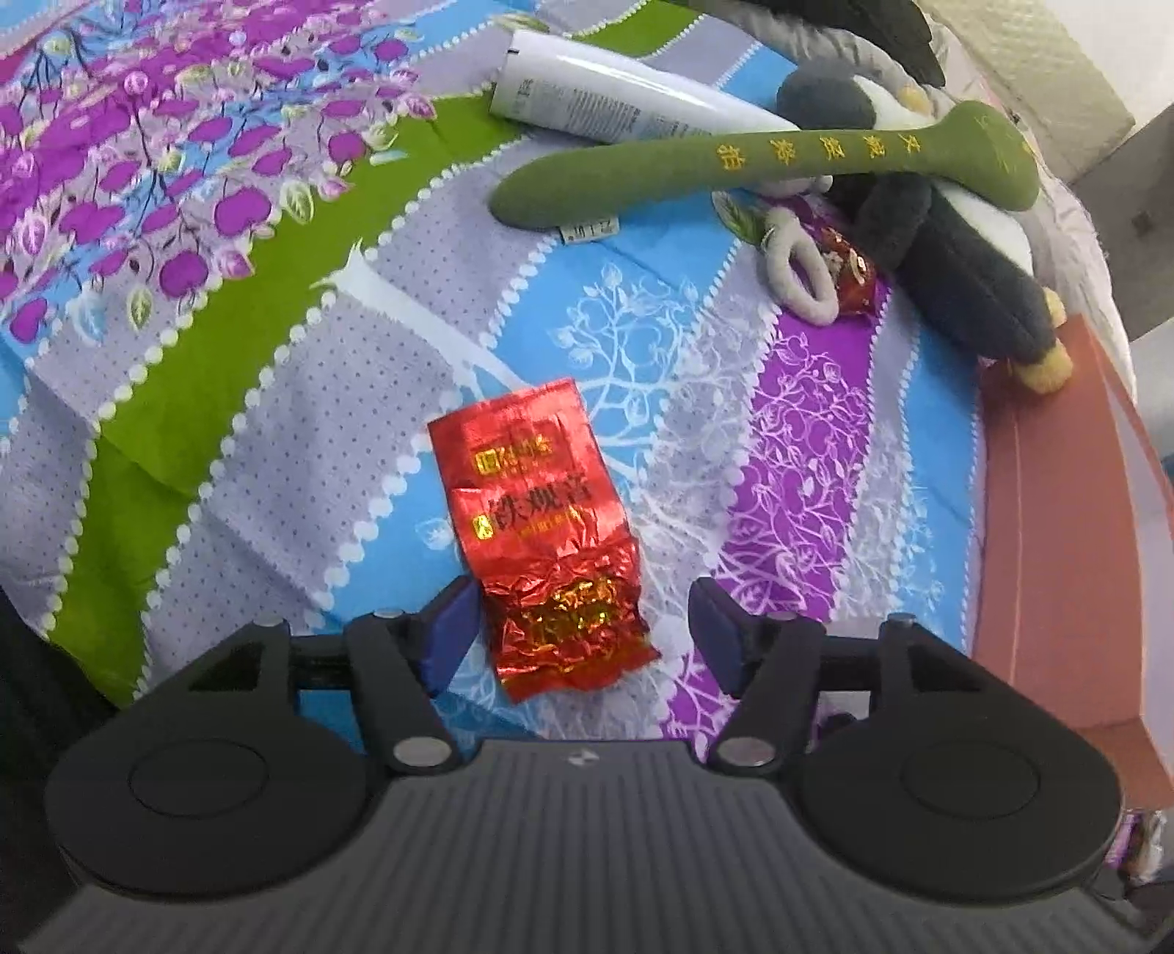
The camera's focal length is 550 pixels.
In this photo, which way must the red packet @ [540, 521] travel vertically to reach the grey penguin plush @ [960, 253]: up or down? Answer in JSON. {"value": "up"}
Moving the green plush mallet toward the red packet: is that a move to the left or to the right in this view? Answer in JSON. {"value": "left"}
Is the gripper opening of 3 cm too narrow to fit around the red packet? Answer in JSON. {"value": true}
To get the grey penguin plush over to the red packet, would it have to go right or left in the image? Answer in JSON. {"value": "left"}
Which way in the image, up or down, should the robot move the red packet to put it at the green plush mallet? Answer in JSON. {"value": "up"}
